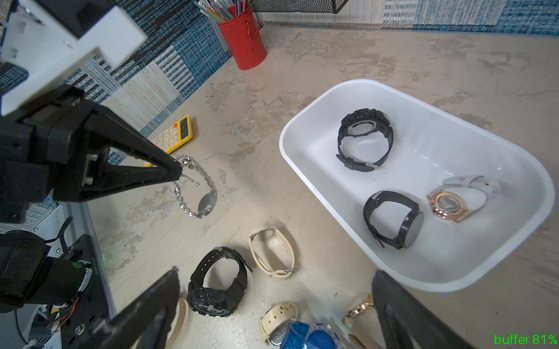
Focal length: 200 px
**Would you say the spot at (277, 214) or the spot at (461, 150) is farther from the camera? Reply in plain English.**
Out of the spot at (277, 214) and the spot at (461, 150), the one further from the camera is the spot at (277, 214).

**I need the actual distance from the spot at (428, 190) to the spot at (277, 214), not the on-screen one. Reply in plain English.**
The Euclidean distance from the spot at (428, 190) to the spot at (277, 214) measures 20.1 cm.

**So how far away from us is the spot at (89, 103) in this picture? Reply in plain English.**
The camera sees the spot at (89, 103) at a depth of 16.1 cm.

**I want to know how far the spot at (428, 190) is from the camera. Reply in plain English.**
From where the picture was taken, the spot at (428, 190) is about 24.6 cm away.

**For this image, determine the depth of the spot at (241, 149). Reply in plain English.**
Looking through the camera, the spot at (241, 149) is about 40.0 cm away.

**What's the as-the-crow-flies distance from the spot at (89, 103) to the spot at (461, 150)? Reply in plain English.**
Taking depth into account, the spot at (89, 103) and the spot at (461, 150) are 36.8 cm apart.

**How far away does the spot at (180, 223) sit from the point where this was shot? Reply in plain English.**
The depth of the spot at (180, 223) is 35.7 cm.

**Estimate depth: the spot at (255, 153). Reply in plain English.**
The distance between the lens and the spot at (255, 153) is 38.1 cm.

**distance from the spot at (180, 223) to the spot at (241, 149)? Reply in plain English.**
The distance from the spot at (180, 223) to the spot at (241, 149) is 17.2 cm.

